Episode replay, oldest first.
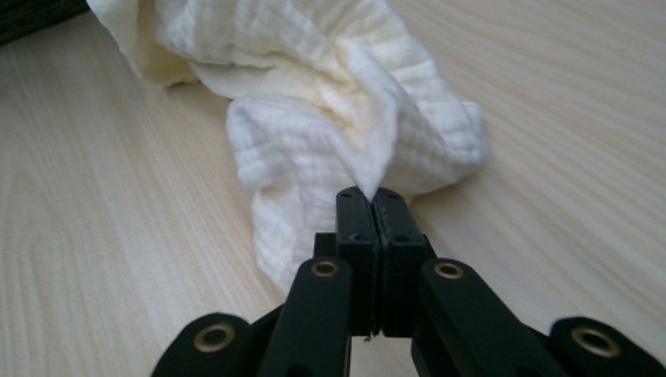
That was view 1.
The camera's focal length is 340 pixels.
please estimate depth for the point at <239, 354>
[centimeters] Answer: It's 5cm away.
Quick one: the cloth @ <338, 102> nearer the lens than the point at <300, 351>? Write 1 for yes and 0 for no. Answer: 0
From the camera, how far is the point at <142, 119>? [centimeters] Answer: The camera is 21cm from the point at <142, 119>.
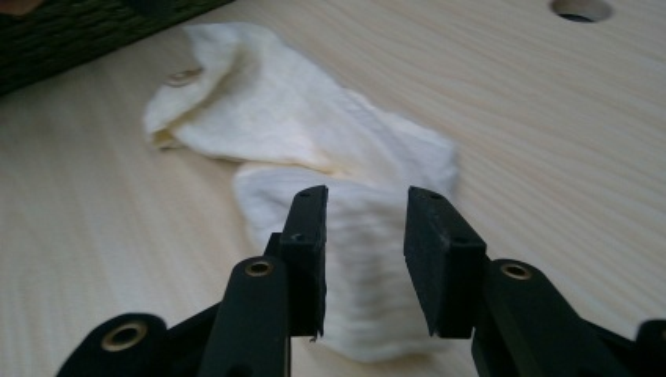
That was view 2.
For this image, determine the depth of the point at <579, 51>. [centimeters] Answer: Estimated at 26cm.
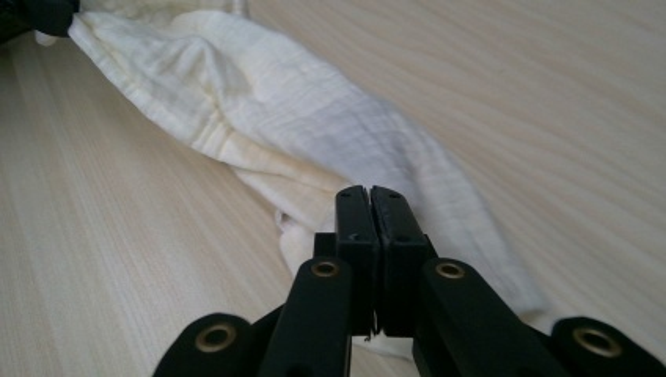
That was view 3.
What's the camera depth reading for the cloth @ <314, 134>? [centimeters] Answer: It's roughly 16cm from the lens.
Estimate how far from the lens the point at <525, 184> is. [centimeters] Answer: Maybe 17cm.
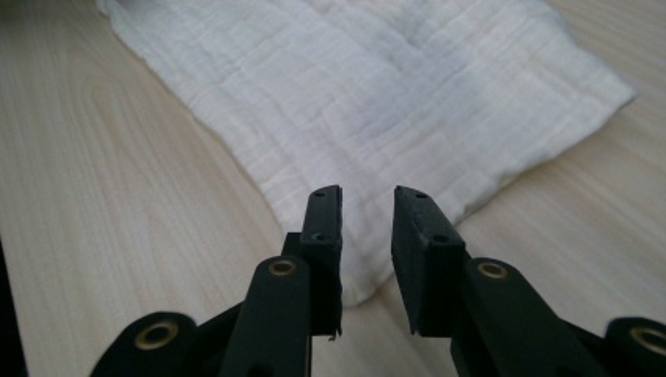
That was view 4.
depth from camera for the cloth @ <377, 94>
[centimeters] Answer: I'd estimate 17cm.
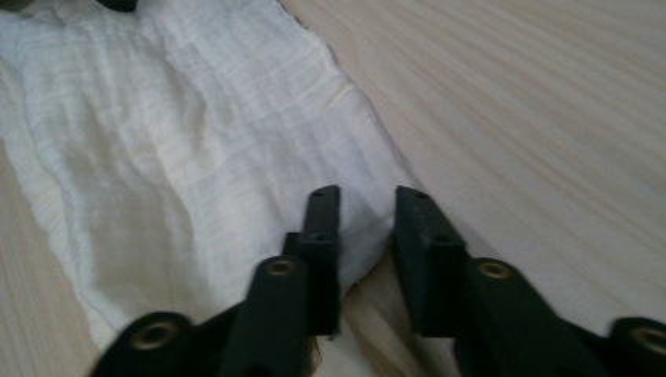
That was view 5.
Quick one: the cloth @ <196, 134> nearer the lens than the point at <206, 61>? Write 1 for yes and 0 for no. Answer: 1
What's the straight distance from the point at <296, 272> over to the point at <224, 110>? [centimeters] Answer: roughly 10cm
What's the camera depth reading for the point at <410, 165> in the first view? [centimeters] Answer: Looks like 12cm.
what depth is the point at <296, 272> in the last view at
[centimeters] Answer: The point at <296, 272> in the last view sits about 7cm away.
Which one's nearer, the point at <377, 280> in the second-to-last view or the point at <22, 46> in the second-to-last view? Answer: It's the point at <377, 280> in the second-to-last view.
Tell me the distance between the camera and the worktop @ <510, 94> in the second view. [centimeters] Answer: About 24cm.
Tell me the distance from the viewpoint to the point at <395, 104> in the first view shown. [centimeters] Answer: Its depth is about 10cm.
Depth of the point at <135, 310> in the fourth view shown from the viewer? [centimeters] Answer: It's roughly 14cm from the lens.
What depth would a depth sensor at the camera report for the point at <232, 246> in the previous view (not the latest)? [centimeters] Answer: It's roughly 15cm from the lens.
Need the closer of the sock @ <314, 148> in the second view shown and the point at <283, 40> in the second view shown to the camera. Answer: the sock @ <314, 148> in the second view shown
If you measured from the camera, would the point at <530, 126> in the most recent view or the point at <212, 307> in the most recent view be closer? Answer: The point at <212, 307> in the most recent view is closest.
